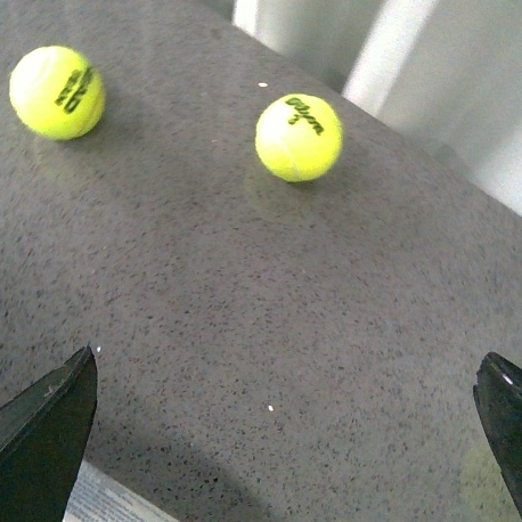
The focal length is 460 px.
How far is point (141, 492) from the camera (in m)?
0.27
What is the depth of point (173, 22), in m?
0.48
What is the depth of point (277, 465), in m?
0.28
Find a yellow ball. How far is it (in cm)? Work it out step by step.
Location: (55, 87)
Endpoints: (25, 124), (88, 61)
Size in the image = √((88 - 25)² + (124 - 61)²) = 89 px
Physical size ≈ 6.7 cm
Distance from the camera = focal length × physical size / size in the image = 460 × 6.7 / 89 = 34.6 cm
